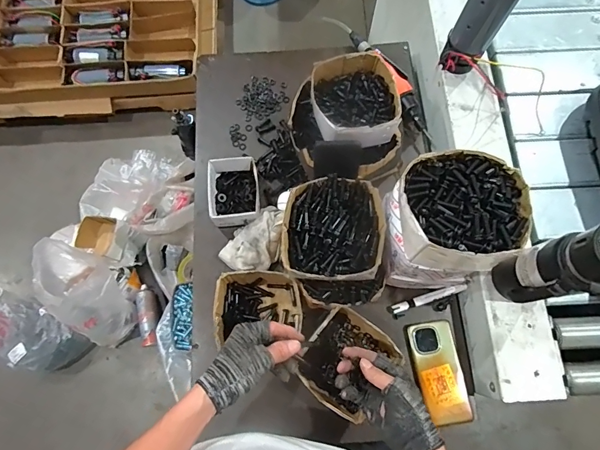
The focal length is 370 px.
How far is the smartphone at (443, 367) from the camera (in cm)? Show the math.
Opposite edges: (426, 322), (453, 424)
Real span across the line of sight ≈ 18.1 cm
Apparent span = √((453 - 426)² + (424 - 322)²) = 106 px
Distance = focal length · real span / apparent span = 370 · 18.1 / 106 = 63.2 cm
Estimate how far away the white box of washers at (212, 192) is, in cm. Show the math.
Opposite edges: (233, 157), (233, 226)
Real span across the line of sight ≈ 13.3 cm
Apparent span = 226 - 157 = 69 px
Distance = focal length · real span / apparent span = 370 · 13.3 / 69 = 71.3 cm
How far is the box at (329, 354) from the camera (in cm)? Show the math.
Opposite edges: (373, 324), (319, 402)
Real span across the line of sight ≈ 15.8 cm
Apparent span = √((373 - 319)² + (402 - 324)²) = 95 px
Distance = focal length · real span / apparent span = 370 · 15.8 / 95 = 61.5 cm
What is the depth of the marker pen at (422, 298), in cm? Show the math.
Opposite edges: (389, 311), (466, 284)
Real span across the line of sight ≈ 14.8 cm
Apparent span = √((466 - 389)² + (311 - 284)²) = 82 px
Distance = focal length · real span / apparent span = 370 · 14.8 / 82 = 66.8 cm
